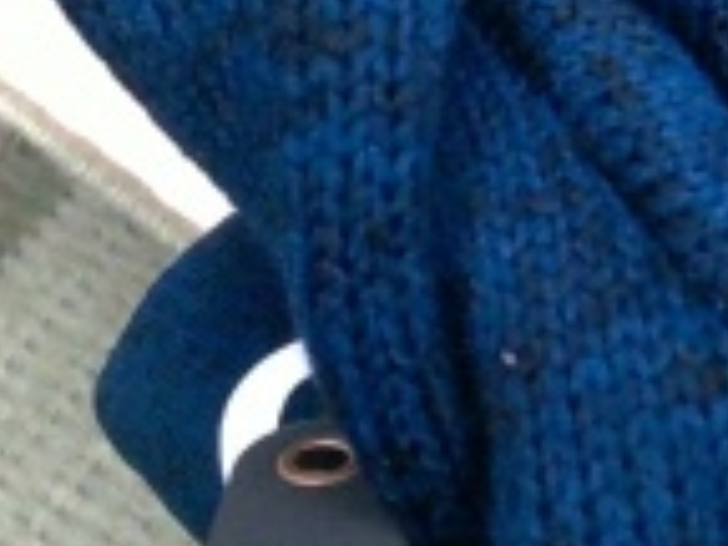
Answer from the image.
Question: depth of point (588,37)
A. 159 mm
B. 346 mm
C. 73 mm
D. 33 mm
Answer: C.

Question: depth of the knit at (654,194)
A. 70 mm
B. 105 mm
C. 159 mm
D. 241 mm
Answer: A.

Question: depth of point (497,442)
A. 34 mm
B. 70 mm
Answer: B.

